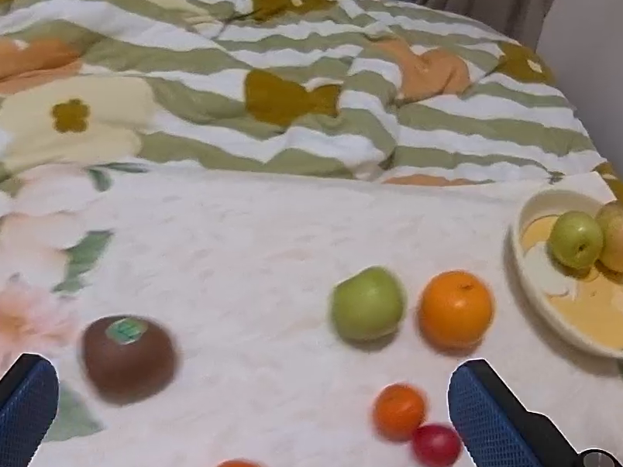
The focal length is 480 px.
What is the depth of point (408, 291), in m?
0.370
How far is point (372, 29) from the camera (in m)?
1.030
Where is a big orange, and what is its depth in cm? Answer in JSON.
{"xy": [456, 310], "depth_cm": 31.1}
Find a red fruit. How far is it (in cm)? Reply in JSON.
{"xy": [436, 445], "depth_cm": 26.6}
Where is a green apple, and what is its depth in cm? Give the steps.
Position in the image: (366, 303)
Edges: (333, 329), (404, 290)
Size in pixels = √((404 − 333)² + (329 − 290)²) = 81 px
Real size ≈ 5.7 cm
Depth = focal length × real size ÷ size in pixels = 480 × 5.7 ÷ 81 = 33.8 cm
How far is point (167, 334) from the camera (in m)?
0.306
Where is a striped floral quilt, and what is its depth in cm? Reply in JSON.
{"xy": [142, 101], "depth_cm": 77.7}
